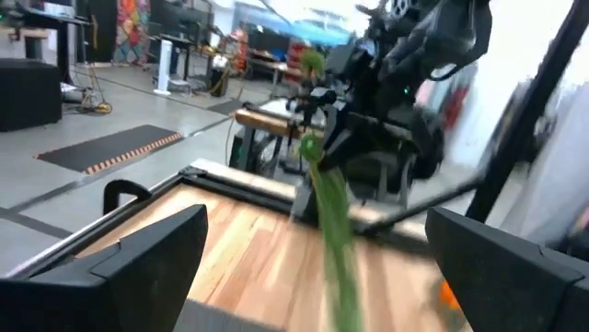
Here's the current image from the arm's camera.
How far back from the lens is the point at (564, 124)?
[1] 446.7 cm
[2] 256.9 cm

[2] 256.9 cm

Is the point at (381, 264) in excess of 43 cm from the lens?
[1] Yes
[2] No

[1] Yes

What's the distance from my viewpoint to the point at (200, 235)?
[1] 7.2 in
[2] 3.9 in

[2] 3.9 in

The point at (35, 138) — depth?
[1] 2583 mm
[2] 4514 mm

[1] 2583 mm

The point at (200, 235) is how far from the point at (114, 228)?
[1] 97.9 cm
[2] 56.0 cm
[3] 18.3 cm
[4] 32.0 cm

[2] 56.0 cm

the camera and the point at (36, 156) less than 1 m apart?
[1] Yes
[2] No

[2] No

